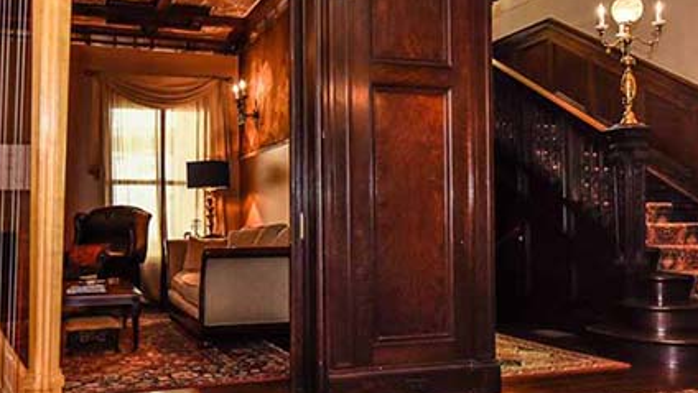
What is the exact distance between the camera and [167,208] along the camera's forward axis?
928 centimetres

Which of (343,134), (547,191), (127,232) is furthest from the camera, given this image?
(127,232)

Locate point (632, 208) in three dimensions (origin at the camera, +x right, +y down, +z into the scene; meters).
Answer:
(1.92, 0.08, 5.27)

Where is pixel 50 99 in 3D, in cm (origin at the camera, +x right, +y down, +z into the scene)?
(-52, -17, 142)

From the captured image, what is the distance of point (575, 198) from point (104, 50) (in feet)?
18.7

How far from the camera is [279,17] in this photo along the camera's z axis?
24.3ft

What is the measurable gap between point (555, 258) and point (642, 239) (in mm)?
930

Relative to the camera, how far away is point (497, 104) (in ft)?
22.0

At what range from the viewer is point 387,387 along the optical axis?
151 inches

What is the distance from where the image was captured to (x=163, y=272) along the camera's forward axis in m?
8.05

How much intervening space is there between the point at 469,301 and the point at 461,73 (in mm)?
1174

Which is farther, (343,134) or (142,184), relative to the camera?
(142,184)

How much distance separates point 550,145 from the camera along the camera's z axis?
6115 mm

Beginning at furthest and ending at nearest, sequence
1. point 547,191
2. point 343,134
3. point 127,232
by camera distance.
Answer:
point 127,232 → point 547,191 → point 343,134

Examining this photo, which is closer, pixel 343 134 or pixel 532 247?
pixel 343 134

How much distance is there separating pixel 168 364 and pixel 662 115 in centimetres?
491

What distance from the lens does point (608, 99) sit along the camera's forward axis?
7486 mm

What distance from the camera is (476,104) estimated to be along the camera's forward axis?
4.09m

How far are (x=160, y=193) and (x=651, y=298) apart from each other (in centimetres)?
589

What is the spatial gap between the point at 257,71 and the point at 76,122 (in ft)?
7.52

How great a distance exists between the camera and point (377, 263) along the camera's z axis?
390 centimetres

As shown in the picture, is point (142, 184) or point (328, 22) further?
point (142, 184)

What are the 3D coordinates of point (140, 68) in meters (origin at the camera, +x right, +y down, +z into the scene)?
(-2.37, -1.46, 9.24)
